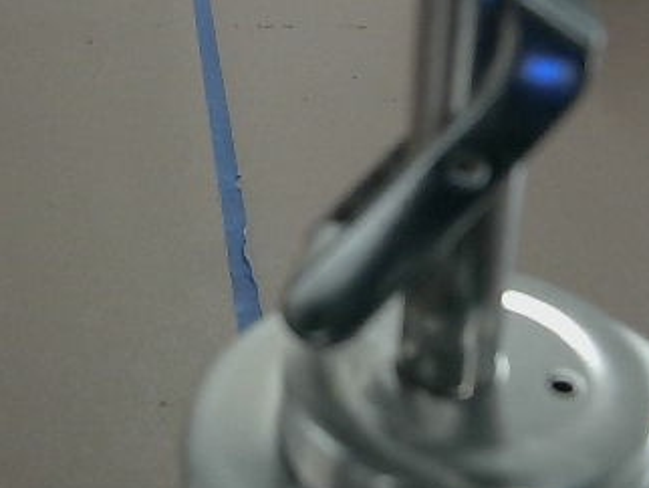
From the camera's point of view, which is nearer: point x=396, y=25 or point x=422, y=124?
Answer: point x=422, y=124
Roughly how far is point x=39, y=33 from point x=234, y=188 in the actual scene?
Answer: 16.7 centimeters
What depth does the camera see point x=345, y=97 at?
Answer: 47.9 centimeters
